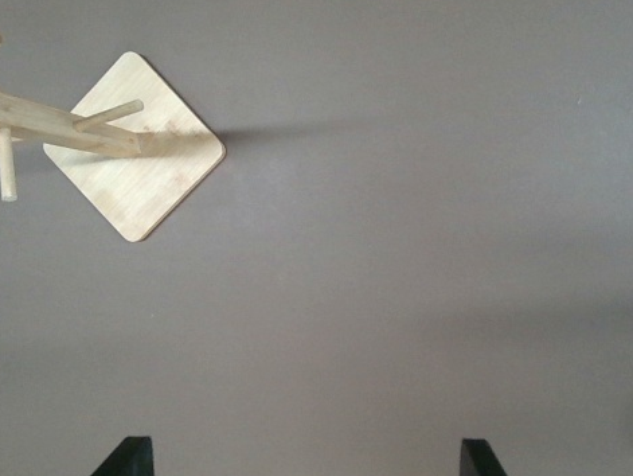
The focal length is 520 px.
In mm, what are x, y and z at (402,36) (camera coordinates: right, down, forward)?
(95, -219, 579)

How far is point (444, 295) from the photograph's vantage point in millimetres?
587

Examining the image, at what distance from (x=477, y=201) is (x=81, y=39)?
0.49 metres

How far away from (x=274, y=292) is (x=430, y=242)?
0.19 m

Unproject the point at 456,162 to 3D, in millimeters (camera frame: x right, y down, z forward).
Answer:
(156, -84, 578)

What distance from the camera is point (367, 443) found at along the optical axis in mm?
607

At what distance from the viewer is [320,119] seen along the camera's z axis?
1.950 ft

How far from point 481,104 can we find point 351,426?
1.308 ft

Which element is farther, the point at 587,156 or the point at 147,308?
the point at 147,308

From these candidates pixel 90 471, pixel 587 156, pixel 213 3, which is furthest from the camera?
pixel 90 471

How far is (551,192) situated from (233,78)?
1.240 ft

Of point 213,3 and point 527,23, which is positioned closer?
point 527,23

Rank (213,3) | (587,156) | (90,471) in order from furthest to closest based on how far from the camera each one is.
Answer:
(90,471), (213,3), (587,156)

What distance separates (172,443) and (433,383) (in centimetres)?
32.9

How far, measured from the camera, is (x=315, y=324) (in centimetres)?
60.7

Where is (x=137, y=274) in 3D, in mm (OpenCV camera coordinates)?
(-214, 45, 632)

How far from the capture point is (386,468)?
605mm

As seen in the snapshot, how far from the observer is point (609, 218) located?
560 mm

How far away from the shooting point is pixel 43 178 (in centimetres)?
64.0

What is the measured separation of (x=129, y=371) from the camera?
64.0 centimetres

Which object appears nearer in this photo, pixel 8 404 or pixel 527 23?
pixel 527 23

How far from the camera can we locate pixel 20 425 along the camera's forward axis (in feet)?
2.17

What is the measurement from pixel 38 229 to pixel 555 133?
0.61 m
